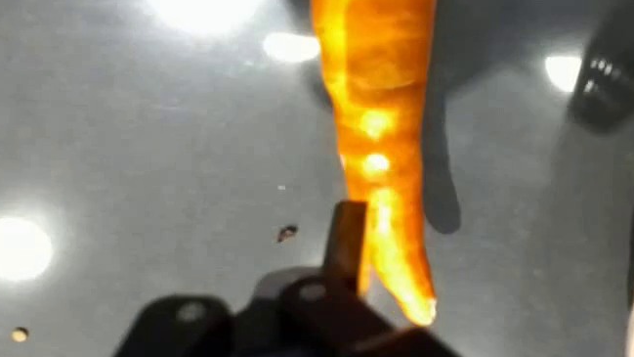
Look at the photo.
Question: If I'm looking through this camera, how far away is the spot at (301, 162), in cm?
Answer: 27.4 cm.

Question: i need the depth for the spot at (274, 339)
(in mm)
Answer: 116 mm.

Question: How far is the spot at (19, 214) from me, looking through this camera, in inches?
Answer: 11.5 in.

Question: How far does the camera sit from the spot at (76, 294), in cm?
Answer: 30.8 cm.

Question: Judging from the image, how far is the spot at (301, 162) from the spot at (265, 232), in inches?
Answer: 1.3 in.

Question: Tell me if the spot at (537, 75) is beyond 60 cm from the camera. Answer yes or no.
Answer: No.

